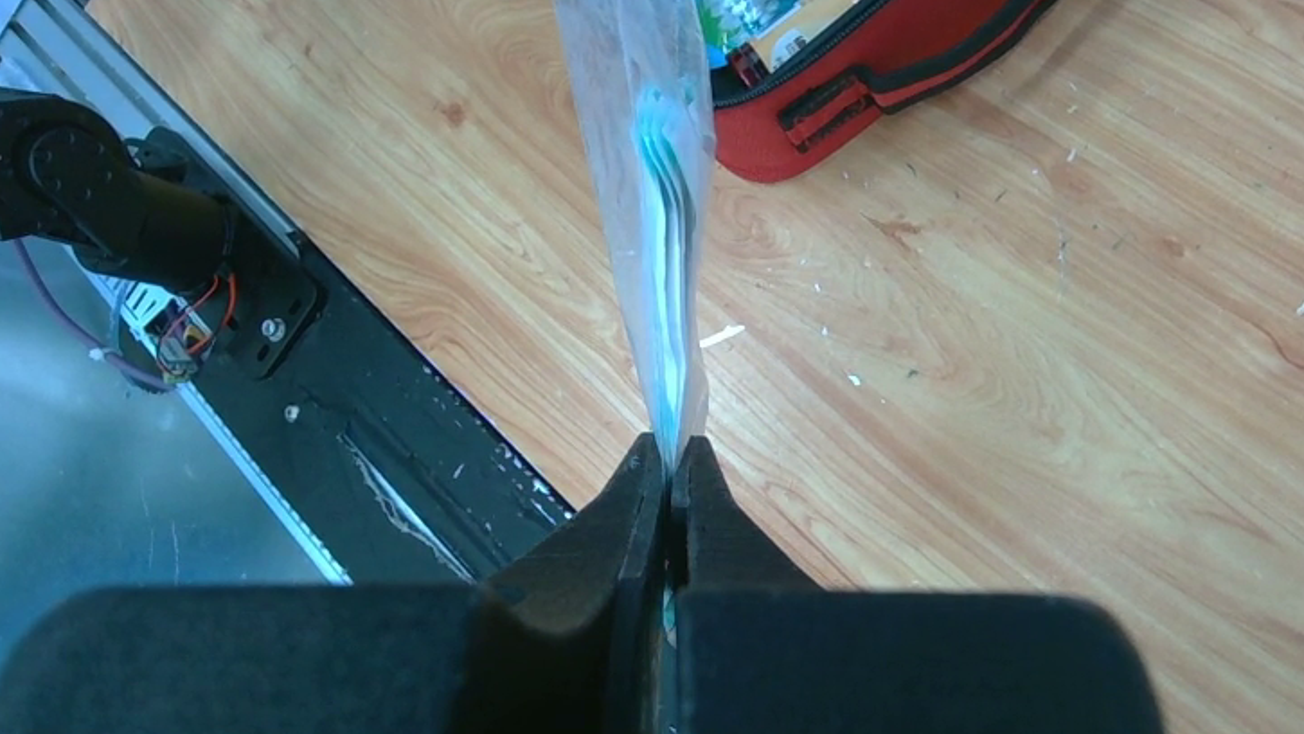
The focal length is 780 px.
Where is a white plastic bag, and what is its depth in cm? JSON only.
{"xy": [626, 13], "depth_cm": 13.1}
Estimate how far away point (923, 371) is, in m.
0.340
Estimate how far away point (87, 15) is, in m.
0.572
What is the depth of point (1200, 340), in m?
0.307
